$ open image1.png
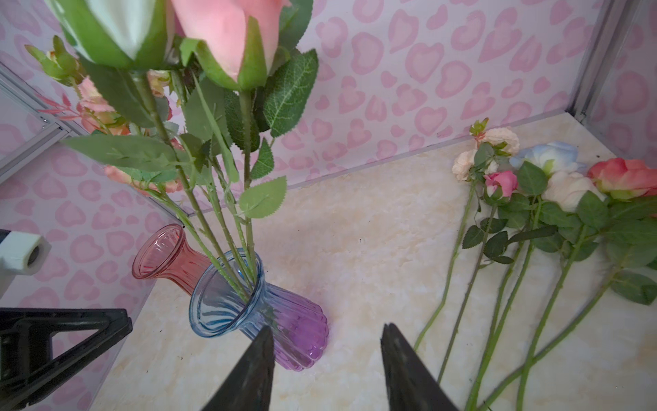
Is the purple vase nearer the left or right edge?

Left

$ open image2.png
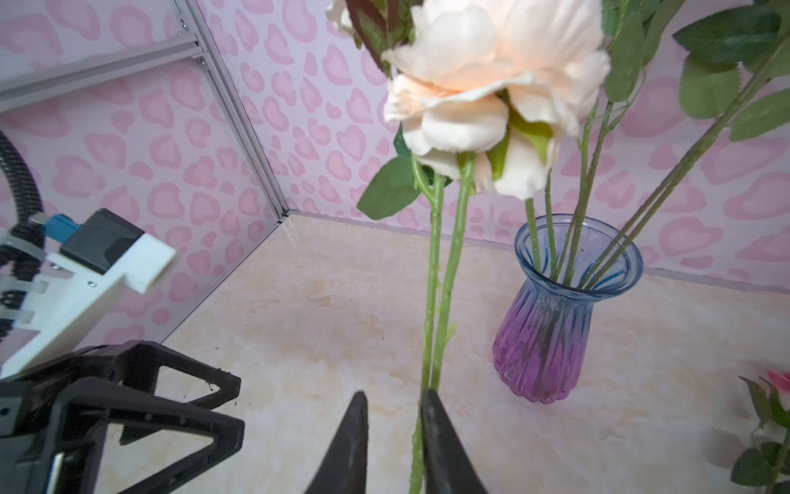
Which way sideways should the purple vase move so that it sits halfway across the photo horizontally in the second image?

Left

